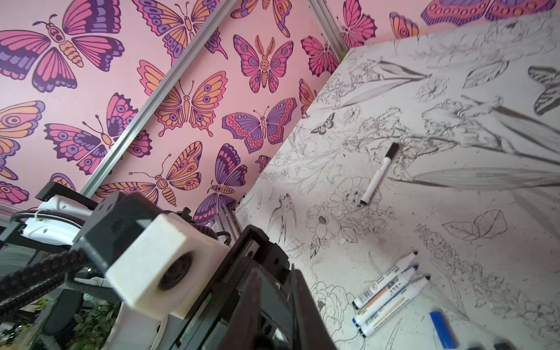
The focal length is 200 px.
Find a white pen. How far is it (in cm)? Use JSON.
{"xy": [386, 162], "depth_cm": 39.4}
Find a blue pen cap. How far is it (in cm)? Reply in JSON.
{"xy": [444, 332], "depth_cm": 23.8}
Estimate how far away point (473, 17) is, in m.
0.431
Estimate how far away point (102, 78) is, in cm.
50.9
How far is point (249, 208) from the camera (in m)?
0.653
